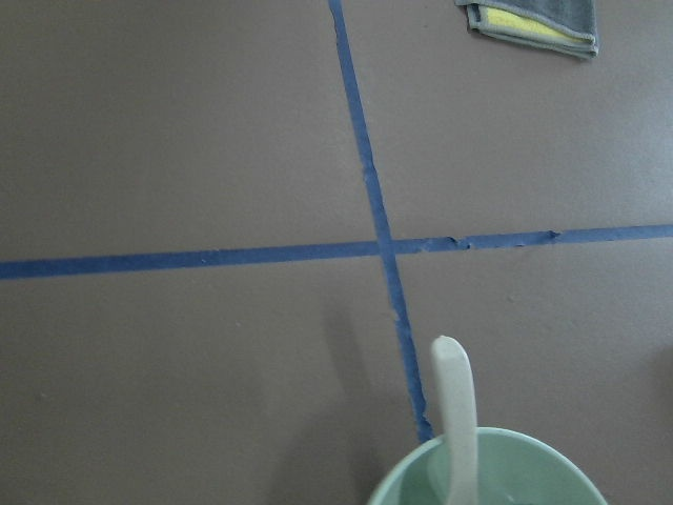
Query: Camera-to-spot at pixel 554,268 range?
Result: Somewhere near 337 millimeters.
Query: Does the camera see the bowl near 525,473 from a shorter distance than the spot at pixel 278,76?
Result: yes
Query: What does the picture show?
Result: It shows a pale green bowl holding a white utensil, and a folded cloth, on a flat surface crossed by blue tape.
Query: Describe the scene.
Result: A plain brownish-grey surface is marked with two strips of blue tape that cross each other. A pale green bowl with a white utensil handle sticking up is partly in view at the bottom, and a folded grey and yellow cloth lies at the top right.
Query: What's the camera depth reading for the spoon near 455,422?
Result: 217 millimeters.
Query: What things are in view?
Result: Bowl, white utensil, folded cloth, blue tape
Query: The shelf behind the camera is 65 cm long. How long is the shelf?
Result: The shelf is 65 cm long.
